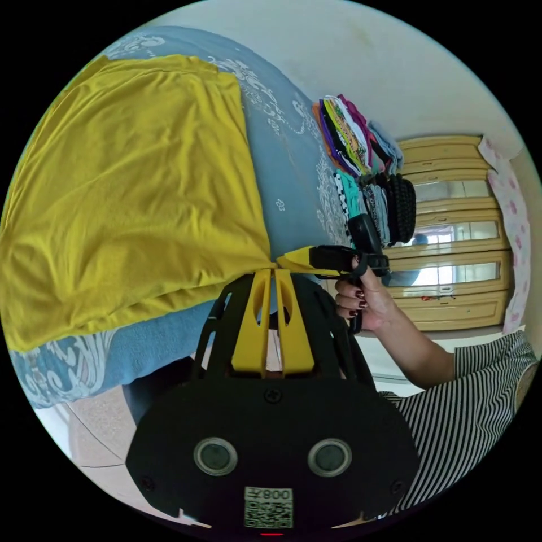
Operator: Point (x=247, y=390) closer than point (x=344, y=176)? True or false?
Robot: true
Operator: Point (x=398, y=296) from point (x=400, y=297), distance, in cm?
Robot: 2.5 cm
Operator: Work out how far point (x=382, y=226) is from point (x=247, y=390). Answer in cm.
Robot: 150.7 cm
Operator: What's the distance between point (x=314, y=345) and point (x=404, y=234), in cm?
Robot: 143.0 cm
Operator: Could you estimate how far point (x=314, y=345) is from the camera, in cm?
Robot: 7.0 cm
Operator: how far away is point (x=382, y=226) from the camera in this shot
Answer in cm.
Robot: 113.2 cm
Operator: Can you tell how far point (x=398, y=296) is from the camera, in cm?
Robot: 166.2 cm
